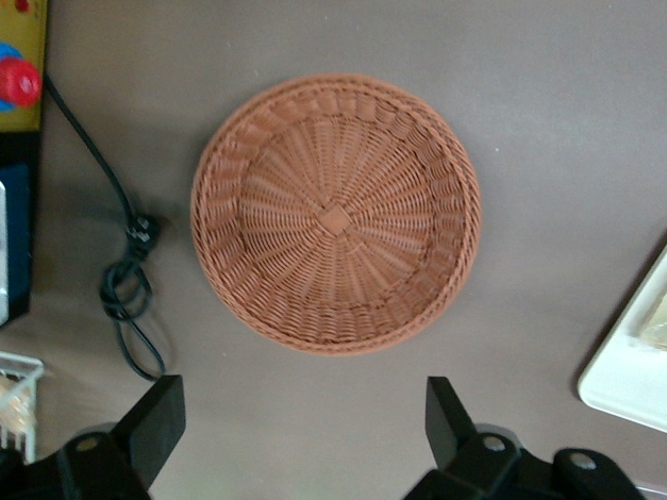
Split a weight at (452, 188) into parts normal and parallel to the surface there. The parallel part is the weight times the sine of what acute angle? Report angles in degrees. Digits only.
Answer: 61
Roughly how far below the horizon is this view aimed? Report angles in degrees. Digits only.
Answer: 72
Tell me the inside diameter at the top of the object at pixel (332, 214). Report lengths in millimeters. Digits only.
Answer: 274
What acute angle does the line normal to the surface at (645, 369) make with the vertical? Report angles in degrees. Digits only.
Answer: 0
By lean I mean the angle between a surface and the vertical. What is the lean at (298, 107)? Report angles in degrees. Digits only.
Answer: 29
